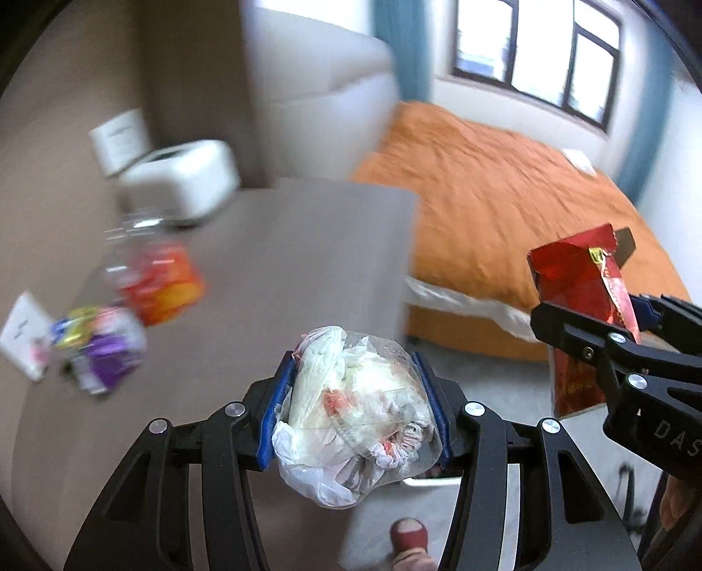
The distance from the camera to the white rounded box near [180, 180] is 25.8 cm.
The distance from the camera to the orange label near [158, 272] is 18.7 cm.
The distance from the camera to the bench near [285, 264] is 26.5 cm.
The distance from the camera to the surface at [296, 117] is 47.7 cm.
The distance from the camera to the beige padded headboard near [316, 88] is 49.5 cm.
The distance from the camera to the surface at [183, 195] is 27.1 cm.
Given the surface at [494, 180] and the surface at [261, 87], the farther one from the lens is the surface at [494, 180].
